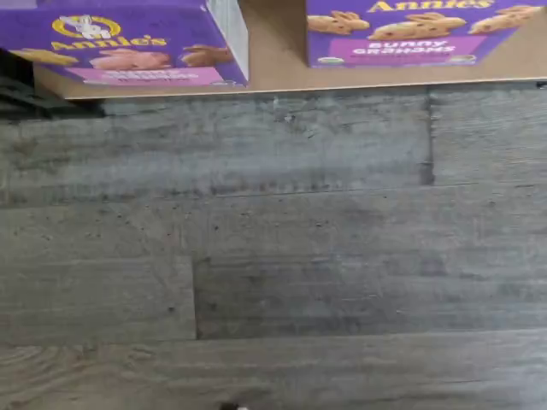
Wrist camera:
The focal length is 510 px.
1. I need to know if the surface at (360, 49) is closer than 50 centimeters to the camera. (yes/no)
Yes.
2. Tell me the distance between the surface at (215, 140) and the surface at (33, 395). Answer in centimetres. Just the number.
32.0
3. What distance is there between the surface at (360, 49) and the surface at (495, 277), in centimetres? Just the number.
26.3
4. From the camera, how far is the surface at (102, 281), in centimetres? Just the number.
52.2
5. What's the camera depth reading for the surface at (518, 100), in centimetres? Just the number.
49.3
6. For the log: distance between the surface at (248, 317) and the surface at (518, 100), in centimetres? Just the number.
33.4
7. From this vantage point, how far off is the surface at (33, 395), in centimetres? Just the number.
52.9
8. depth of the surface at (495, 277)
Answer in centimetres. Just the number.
49.6
